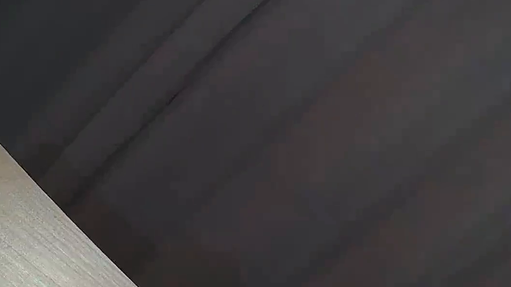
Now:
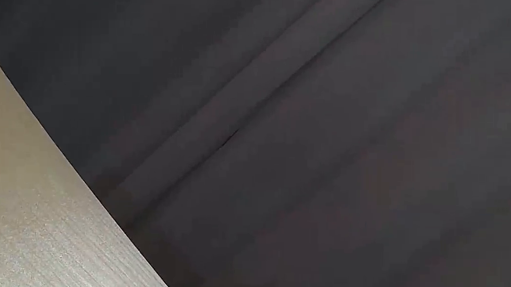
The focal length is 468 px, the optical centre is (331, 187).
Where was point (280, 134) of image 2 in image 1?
[225, 91]
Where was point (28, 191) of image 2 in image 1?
out of view
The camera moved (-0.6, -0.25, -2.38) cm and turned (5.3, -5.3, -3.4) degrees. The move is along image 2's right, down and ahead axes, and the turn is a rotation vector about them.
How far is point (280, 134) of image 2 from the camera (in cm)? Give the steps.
Match in image 1: (225, 91)
Lens distortion: small
Without the rotation = (225, 91) rotated by (-5.3, 5.3, 3.4) degrees = (275, 132)
Shift in x = 275 − 280 = -5 px, too small to triangulate
Estimated depth ≈ 91.0 cm
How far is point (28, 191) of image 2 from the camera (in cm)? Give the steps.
Match in image 1: out of view, so can't triangulate
Estimated depth ≈ 33.7 cm
